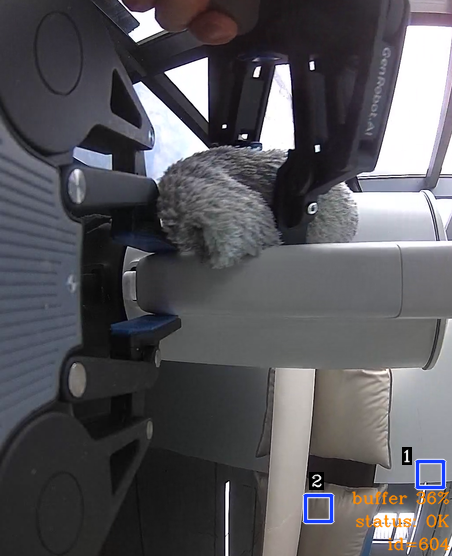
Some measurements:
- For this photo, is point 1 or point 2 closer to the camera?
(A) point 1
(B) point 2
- B
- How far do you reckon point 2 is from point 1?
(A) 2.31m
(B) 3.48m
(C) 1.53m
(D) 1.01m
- D
